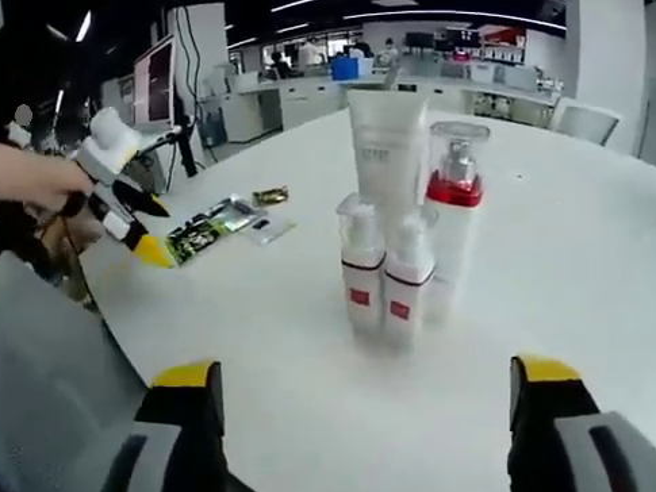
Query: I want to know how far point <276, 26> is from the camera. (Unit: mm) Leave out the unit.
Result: 4164
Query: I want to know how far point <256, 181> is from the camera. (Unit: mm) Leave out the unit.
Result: 564
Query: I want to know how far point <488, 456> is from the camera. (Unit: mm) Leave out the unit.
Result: 133
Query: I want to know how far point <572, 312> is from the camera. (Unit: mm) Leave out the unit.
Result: 204
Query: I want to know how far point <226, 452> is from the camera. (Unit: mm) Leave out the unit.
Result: 165
